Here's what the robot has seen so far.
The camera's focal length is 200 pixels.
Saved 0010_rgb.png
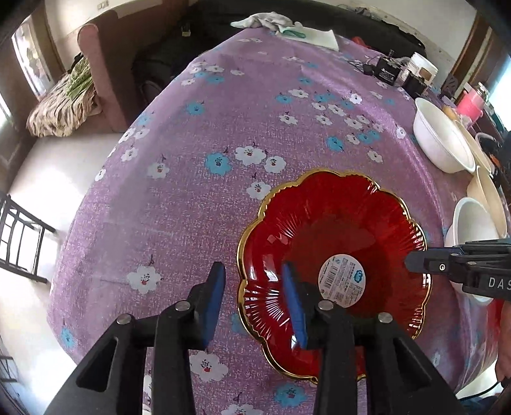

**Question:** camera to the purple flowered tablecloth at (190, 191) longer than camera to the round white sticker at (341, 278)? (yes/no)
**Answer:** yes

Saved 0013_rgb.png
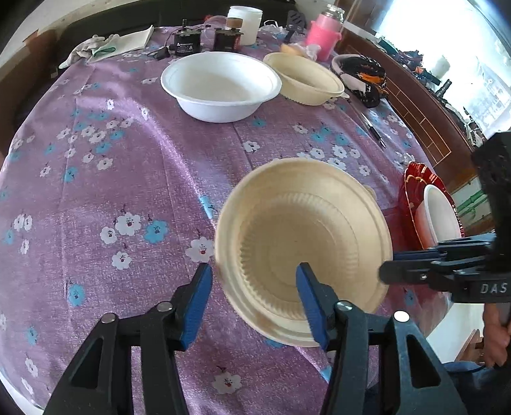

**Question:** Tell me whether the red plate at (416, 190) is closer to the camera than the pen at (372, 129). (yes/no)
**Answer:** yes

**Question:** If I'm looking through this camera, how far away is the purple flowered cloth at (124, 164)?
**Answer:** 184 millimeters

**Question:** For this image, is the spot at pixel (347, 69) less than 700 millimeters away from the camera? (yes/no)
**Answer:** yes

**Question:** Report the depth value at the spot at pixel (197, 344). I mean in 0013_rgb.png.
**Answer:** 127 millimeters

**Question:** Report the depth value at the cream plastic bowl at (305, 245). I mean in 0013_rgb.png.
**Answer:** 169 millimeters

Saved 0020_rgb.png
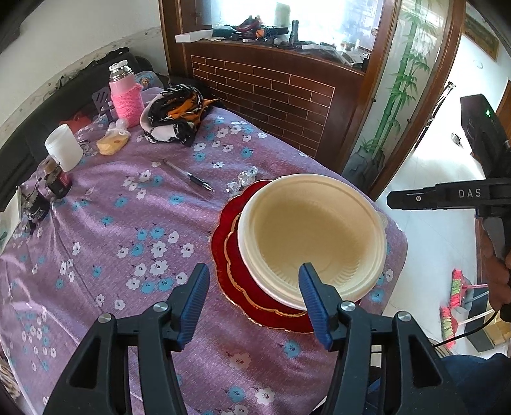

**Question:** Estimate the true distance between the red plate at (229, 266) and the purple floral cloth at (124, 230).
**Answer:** 191 millimeters

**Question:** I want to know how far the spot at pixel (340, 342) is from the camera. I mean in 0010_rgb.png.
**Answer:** 53 millimeters

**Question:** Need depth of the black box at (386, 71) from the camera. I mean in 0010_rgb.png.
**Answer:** 308 millimeters

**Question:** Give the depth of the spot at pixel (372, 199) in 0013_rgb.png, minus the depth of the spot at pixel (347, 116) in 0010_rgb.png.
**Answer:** -76 millimeters

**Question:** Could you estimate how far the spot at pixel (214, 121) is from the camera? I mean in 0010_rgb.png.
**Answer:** 199 millimeters

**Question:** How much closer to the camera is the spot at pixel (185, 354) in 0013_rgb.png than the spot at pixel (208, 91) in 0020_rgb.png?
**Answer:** 987 millimeters

